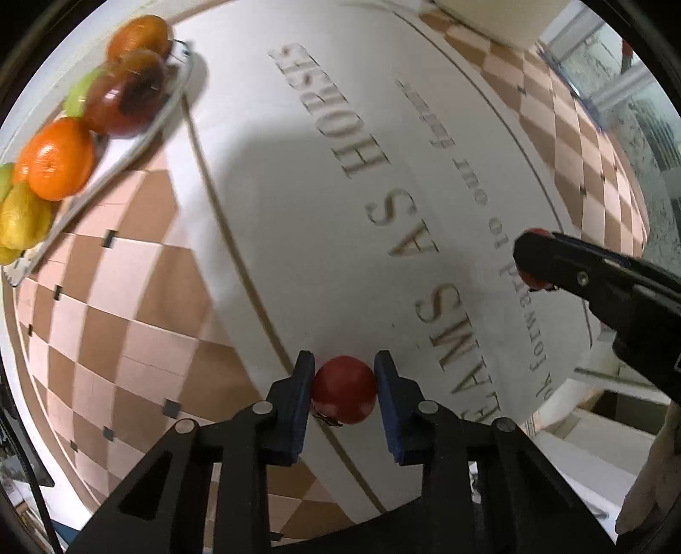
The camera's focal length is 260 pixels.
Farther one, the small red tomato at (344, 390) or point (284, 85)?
point (284, 85)

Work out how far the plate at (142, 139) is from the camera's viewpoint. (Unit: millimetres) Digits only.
105

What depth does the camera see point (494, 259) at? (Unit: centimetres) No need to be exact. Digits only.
14

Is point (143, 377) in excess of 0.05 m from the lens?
Yes.

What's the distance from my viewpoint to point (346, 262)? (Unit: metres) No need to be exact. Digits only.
0.13

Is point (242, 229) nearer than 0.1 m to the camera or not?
No.

